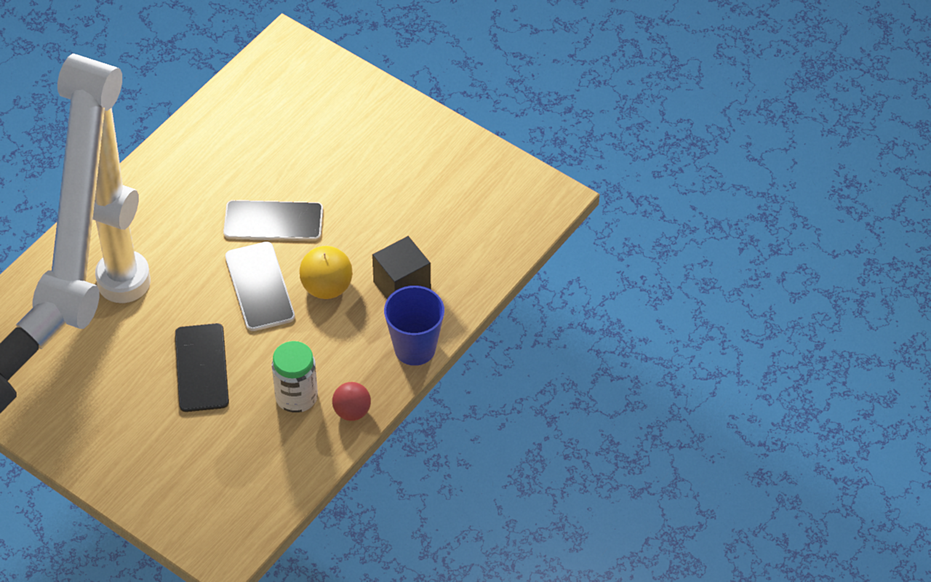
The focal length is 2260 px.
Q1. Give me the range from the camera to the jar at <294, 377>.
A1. Depth: 324 centimeters.

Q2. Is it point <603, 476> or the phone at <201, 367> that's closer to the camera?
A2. It's the phone at <201, 367>.

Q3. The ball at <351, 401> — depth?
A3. Approximately 326 centimeters.

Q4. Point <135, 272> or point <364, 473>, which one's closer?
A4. That's point <135, 272>.

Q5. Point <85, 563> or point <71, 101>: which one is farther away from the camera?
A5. Probably point <85, 563>.

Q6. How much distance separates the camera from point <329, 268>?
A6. 338 centimeters, roughly.

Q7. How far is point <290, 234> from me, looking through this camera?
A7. Depth: 350 centimeters.

